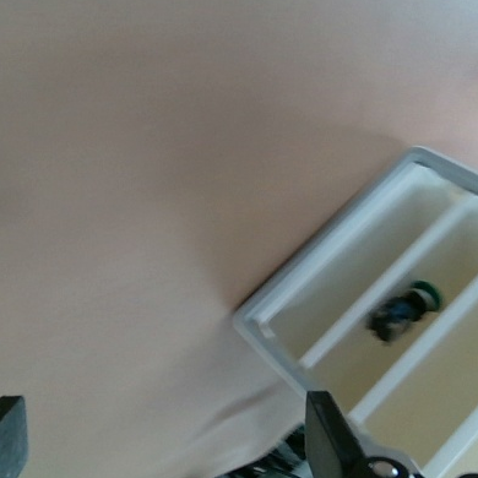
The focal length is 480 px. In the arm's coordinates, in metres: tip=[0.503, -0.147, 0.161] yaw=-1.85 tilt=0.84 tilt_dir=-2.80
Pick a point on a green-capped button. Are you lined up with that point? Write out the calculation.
Green-capped button: at (400, 307)
Where the gripper would land if lowered vertically: (15, 169)
Offset right in the picture ≈ 0.310 m
Offset up in the picture ≈ -0.250 m
Picture right, in the arm's axes = (cos(yaw), sin(yaw)) = (cos(-1.85), sin(-1.85)) = (-0.276, -0.961)
Picture up, in the arm's axes = (-sin(yaw), cos(yaw)) = (0.961, -0.276)
Move = offset right × picture right + offset up × picture up = 0.310 × (-0.276, -0.961) + (-0.250) × (0.961, -0.276) = (-0.326, -0.229) m
Target = tip + move = (0.503, -0.147) + (-0.326, -0.229) = (0.177, -0.376) m
Distance to move = √((-0.326)² + (-0.229)²) = 0.398 m
Lined up (within 0.02 m)? 0.398 ≥ 0.02, so no
